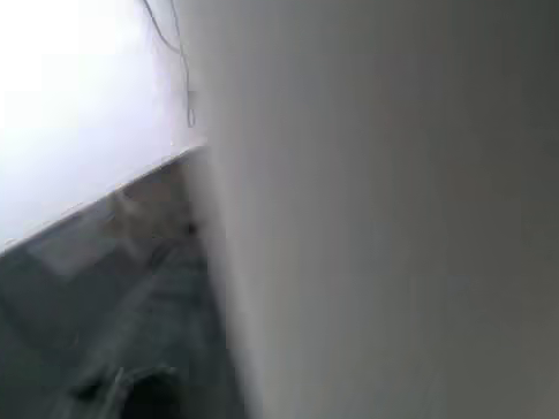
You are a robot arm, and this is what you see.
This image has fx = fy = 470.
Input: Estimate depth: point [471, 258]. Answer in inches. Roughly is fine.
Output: It's about 2in away.
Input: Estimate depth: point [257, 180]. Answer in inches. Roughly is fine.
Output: It's about 2in away.
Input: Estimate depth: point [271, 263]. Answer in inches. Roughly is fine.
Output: It's about 2in away.
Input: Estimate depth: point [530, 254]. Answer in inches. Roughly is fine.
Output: It's about 2in away.
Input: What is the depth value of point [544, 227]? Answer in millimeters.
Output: The camera is 43mm from point [544, 227].
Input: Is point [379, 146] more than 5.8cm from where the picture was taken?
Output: nope
